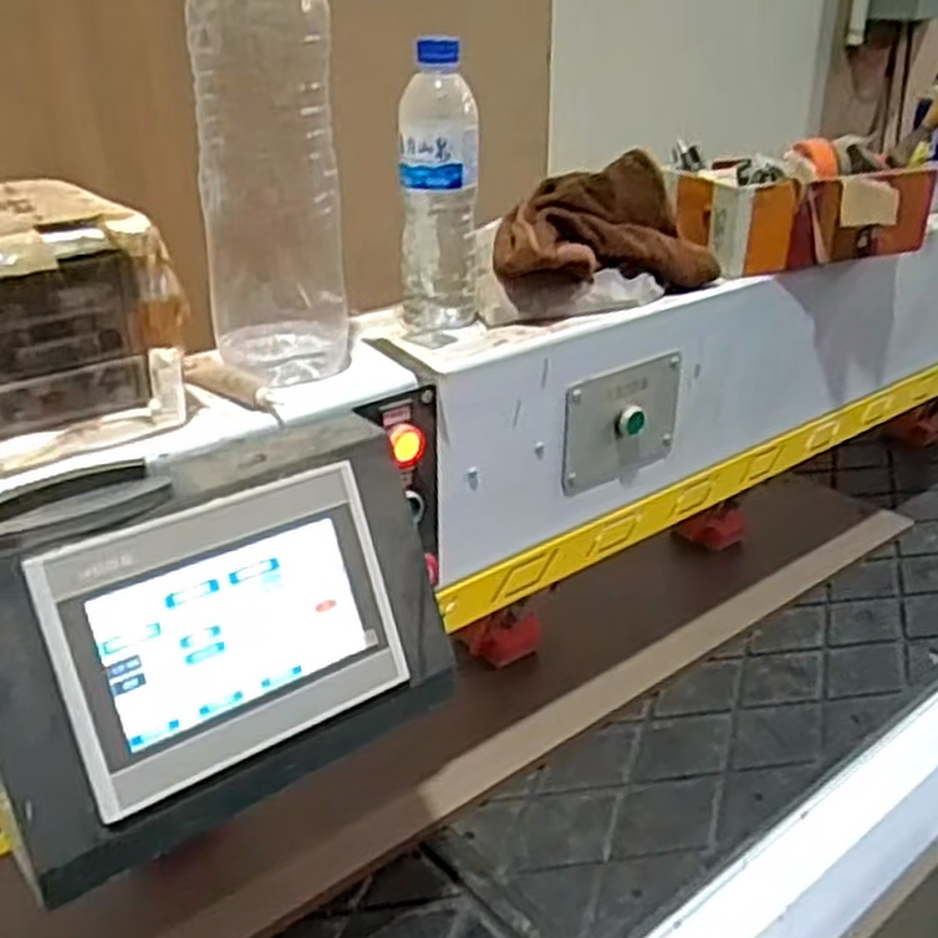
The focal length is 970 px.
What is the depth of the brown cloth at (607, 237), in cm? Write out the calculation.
Edges: (495, 278), (675, 217)
Actual size ≈ 16.7 cm
Size in the image = √((675 - 495)² + (278 - 217)²) = 190 px
Depth = focal length · actual size / size in the image = 970 · 16.7 / 190 = 85.3 cm
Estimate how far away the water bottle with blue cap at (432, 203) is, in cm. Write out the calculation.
Edges: (436, 35), (436, 332)
Actual size ≈ 23.4 cm
Size in the image = 332 - 35 = 297 px
Depth = focal length · actual size / size in the image = 970 · 23.4 / 297 = 76.4 cm
